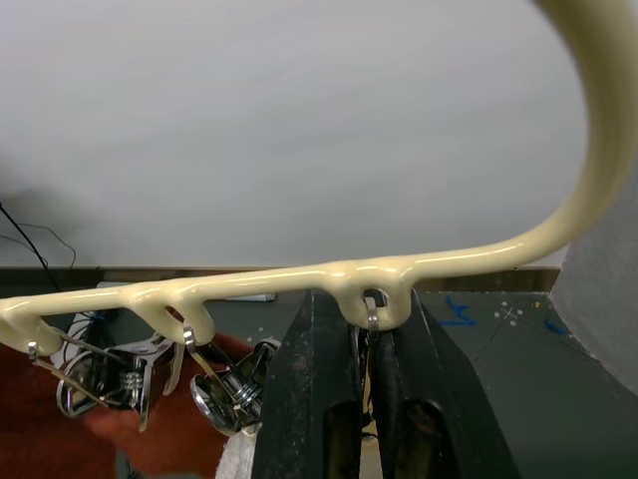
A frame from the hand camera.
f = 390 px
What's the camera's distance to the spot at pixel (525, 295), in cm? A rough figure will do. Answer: 96 centimeters.
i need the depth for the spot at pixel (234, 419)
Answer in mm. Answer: 115 millimeters.
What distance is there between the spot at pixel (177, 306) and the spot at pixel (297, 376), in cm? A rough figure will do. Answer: 3 centimeters.
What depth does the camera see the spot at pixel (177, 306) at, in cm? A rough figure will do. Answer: 8 centimeters.
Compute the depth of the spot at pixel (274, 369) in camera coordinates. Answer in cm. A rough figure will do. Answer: 7 centimeters.
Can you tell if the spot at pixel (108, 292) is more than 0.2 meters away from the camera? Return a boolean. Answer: False
